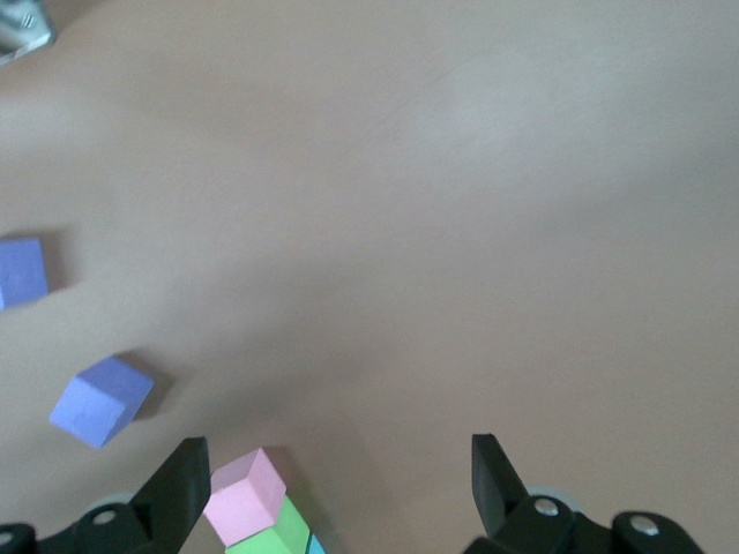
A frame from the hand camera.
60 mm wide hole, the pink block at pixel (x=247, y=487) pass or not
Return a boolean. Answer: False
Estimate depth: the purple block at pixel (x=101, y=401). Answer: The camera is separated from the purple block at pixel (x=101, y=401) by 434 mm.
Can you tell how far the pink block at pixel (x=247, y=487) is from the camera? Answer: The photo places the pink block at pixel (x=247, y=487) at a depth of 449 mm.
